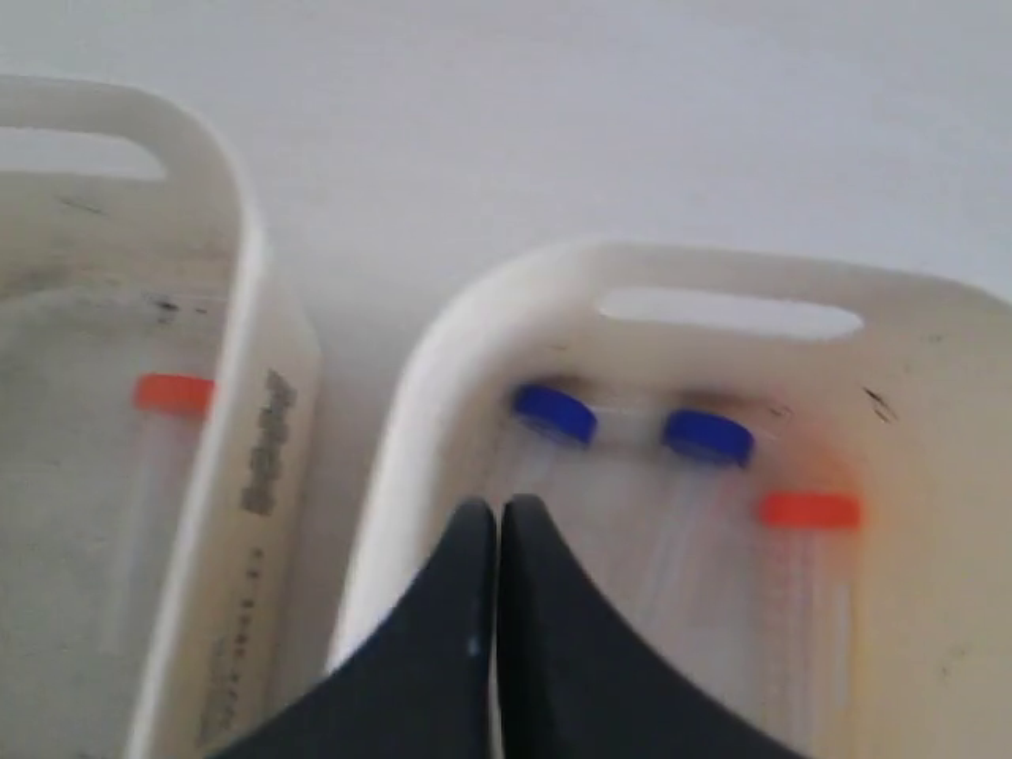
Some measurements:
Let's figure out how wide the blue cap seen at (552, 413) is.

~1.8 centimetres

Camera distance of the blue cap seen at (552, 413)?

~30.0 centimetres

